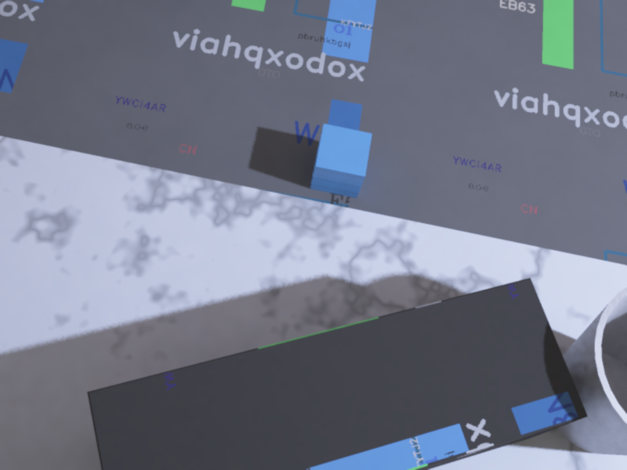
[request] depth of the cube @ (x=341, y=160) relative to the box @ (x=353, y=394), how much more
Roughly is fine.
[reply] approx. 10 centimeters
[request] Please tell me the depth of the point at (x=172, y=362) as seen from the camera. Roughly is fine.
[reply] approx. 40 centimeters
[request] Compared with the point at (x=512, y=394), is the point at (x=482, y=282) closer to the camera? Return a boolean.
[reply] false
[request] How far back from the lens is the point at (x=190, y=417)? Roughly is fine.
[reply] approx. 32 centimeters
[request] Depth-wise, the point at (x=476, y=323) or the point at (x=233, y=12): which comes first?
[reply] the point at (x=476, y=323)
